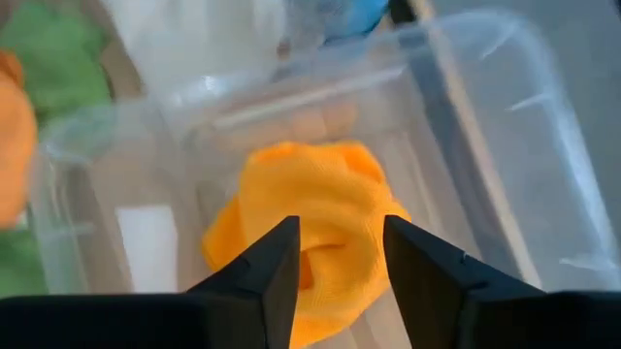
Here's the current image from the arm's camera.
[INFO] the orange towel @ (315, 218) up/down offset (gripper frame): 4.1 cm down
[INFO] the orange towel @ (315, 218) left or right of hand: left
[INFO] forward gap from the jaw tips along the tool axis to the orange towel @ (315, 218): 8.4 cm
